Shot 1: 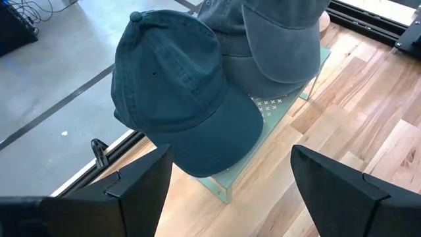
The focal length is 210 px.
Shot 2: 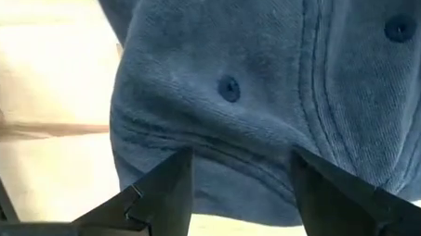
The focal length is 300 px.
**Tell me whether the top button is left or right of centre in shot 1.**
Left.

